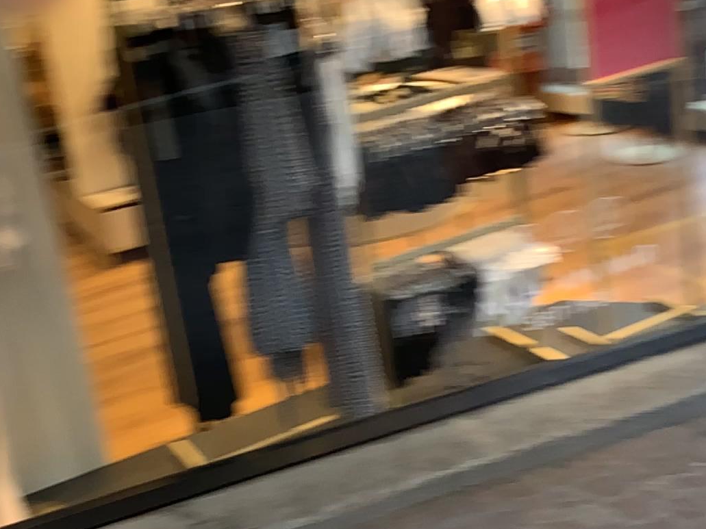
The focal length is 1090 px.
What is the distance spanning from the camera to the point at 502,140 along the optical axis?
10.9ft

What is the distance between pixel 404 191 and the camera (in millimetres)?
3202

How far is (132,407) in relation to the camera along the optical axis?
4494mm

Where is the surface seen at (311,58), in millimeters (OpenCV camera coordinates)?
(-113, -564, 2963)

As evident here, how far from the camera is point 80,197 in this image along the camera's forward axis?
279 cm

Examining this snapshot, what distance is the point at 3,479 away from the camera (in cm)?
329

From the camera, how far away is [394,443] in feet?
9.51

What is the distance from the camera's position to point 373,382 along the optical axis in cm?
330

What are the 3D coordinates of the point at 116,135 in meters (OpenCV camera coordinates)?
(-0.61, -0.33, 2.76)

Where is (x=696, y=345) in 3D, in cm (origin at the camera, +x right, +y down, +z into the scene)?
(104, 25, 339)

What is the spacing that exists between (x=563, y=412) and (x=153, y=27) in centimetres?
153

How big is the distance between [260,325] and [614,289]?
6.78 ft

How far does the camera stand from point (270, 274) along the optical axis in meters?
3.09

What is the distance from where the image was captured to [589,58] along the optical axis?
3.46 meters
